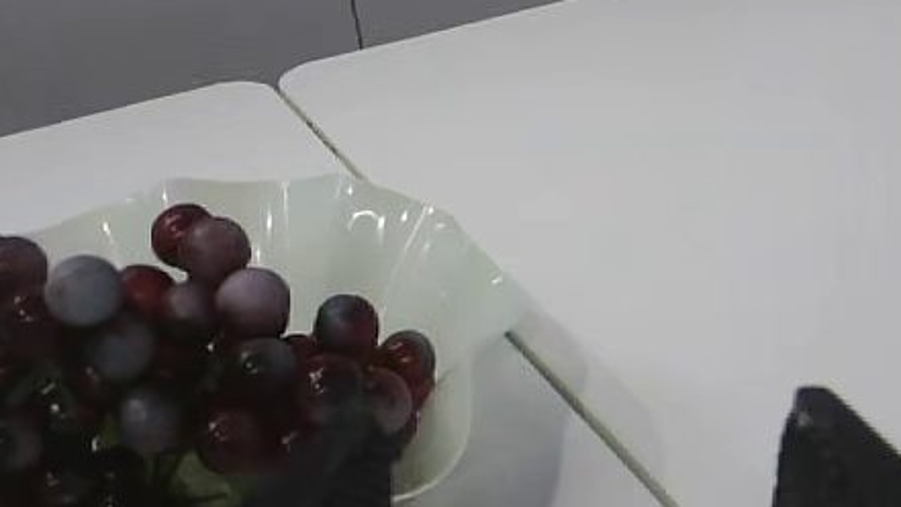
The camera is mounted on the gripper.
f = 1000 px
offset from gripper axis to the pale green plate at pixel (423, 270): Left by 0.05 metres and down by 0.10 metres.
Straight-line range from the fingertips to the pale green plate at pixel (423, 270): 0.26 metres.
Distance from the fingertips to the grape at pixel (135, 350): 0.19 metres.
